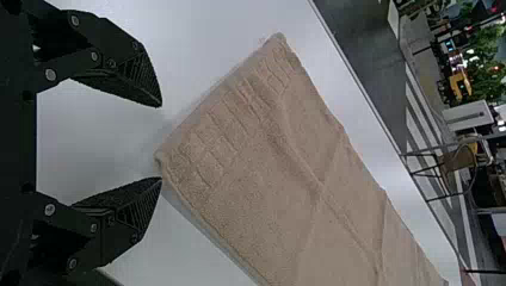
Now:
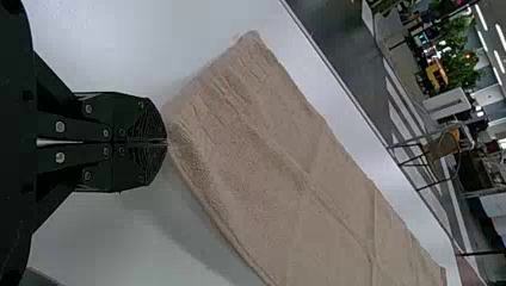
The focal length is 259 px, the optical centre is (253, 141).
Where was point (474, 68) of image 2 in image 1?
[501, 81]
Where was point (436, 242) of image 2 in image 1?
[442, 259]
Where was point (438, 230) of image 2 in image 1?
[446, 247]
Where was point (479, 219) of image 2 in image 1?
[488, 237]
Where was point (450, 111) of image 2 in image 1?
[470, 123]
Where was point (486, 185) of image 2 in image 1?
[500, 203]
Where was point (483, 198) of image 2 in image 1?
[496, 216]
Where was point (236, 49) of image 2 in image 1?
[262, 53]
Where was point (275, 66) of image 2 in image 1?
[299, 71]
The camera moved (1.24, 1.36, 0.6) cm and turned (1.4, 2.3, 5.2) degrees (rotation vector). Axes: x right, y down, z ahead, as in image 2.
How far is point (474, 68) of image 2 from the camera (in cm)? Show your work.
Match in image 1: (501, 81)
Lens distortion: small
Without the rotation = (501, 81) rotated by (-1.4, -2.3, -5.2) degrees = (475, 69)
Parallax in x = 475 - 474 = 1 px, too small to triangulate
Depth by eye ~ 704.5 cm
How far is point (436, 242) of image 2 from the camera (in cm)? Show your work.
Match in image 1: (442, 259)
Lens distortion: small
Without the rotation = (442, 259) rotated by (-1.4, -2.3, -5.2) degrees = (438, 246)
Parallax in y = 246 - 242 = 4 px, too small to triangulate
Depth by eye ~ 76.6 cm
